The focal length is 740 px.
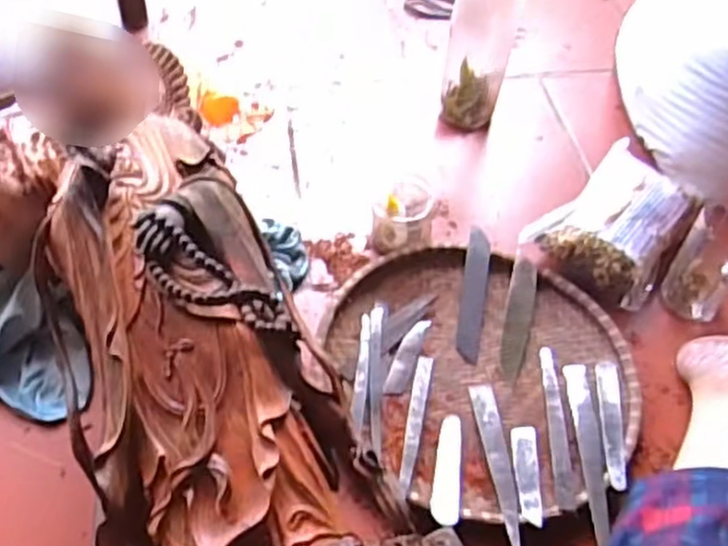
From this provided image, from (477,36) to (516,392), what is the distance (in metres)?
0.52

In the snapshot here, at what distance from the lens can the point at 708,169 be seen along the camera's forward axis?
110.0 cm

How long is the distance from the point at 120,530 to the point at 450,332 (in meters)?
0.44

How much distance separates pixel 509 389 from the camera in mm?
801

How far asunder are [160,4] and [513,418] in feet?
3.05

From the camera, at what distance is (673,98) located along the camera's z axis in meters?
1.13

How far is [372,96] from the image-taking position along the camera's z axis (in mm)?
1142

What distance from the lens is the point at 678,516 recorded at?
65.1cm

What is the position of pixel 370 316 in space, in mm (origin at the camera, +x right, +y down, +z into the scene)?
(5, 50, 845)

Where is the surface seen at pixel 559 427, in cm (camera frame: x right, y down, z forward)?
(20.0, 15.9, 76.8)

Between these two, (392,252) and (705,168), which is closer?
(392,252)

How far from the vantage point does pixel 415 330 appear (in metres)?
0.84

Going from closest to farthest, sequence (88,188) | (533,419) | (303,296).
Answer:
(88,188), (533,419), (303,296)

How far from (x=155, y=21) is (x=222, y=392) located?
35.22 inches

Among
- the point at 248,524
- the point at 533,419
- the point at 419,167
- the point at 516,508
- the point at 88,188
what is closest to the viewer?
the point at 248,524

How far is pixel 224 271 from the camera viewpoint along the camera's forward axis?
55.6 cm

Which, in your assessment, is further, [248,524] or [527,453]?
[527,453]

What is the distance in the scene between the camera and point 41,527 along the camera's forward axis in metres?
0.67

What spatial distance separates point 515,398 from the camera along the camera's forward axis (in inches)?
31.61

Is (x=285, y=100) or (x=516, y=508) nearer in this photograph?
(x=516, y=508)

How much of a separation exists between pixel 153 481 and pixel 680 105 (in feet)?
3.11

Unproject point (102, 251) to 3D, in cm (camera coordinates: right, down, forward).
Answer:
(-20.7, -1.7, 57.0)

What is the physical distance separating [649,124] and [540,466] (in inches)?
25.65
